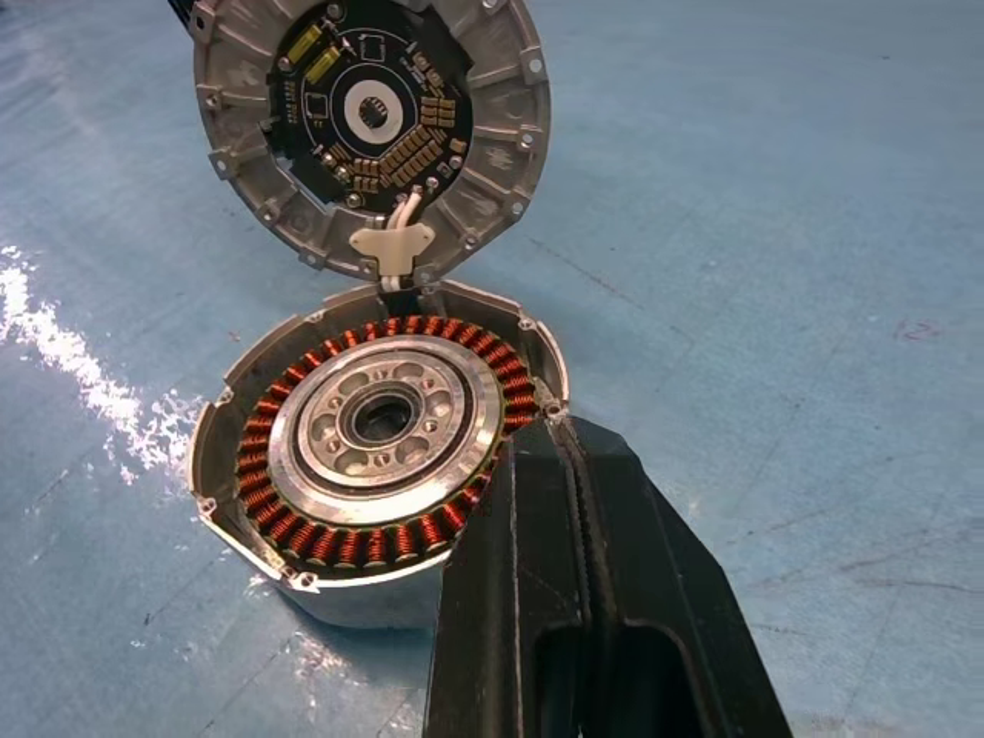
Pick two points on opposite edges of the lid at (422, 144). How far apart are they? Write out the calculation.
True span ≈ 9.3 cm
Edge pixels: (211, 144), (546, 144)
Apparent span = 546 − 211 = 335 px
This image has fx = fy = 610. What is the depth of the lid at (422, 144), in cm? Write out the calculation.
Distance from the camera = focal length × true span ÷ apparent span = 610 × 9.3 ÷ 335 = 16.9 cm
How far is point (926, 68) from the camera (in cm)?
27.2
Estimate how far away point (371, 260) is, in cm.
18.0
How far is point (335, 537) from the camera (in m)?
0.138
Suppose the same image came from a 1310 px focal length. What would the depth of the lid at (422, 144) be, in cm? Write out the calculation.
Distance from the camera = focal length × true span ÷ apparent span = 1310 × 9.3 ÷ 335 = 36.4 cm
